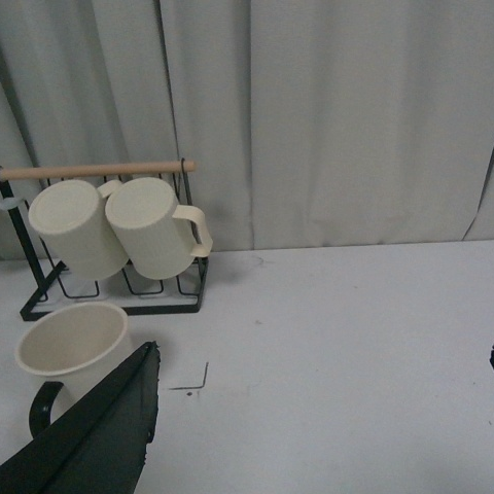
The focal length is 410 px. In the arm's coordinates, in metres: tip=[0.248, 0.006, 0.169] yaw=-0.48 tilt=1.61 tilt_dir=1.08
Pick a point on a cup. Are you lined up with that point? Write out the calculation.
Cup: pixel (69, 345)
Where the gripper would land if it went straight down: below the image
Error right in the image ≈ -0.220 m
Error up in the image ≈ 0.239 m
Image right, in the arm's axes = (cos(yaw), sin(yaw)) = (cos(-0.48), sin(-0.48)) = (0.887, -0.462)
Image up, in the arm's axes = (-sin(yaw), cos(yaw)) = (0.462, 0.887)
Move = error right × image right + error up × image up = -0.220 × (0.887, -0.462) + 0.239 × (0.462, 0.887) = (-0.085, 0.314) m
New position = tip + move = (0.248, 0.006) + (-0.085, 0.314) = (0.163, 0.320) m
Length of the move = √((-0.085)² + 0.314²) = 0.325 m
Lined up (within 0.02 m)? 0.325 ≥ 0.02, so no
